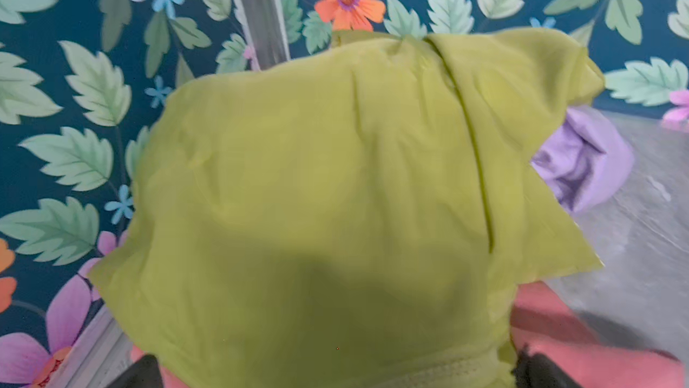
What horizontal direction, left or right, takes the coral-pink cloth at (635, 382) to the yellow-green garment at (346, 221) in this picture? left
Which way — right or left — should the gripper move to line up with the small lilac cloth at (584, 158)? right
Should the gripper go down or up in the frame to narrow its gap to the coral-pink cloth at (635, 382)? down
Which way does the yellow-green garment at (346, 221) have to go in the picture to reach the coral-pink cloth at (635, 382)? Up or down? down
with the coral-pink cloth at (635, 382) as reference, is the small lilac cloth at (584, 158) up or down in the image up
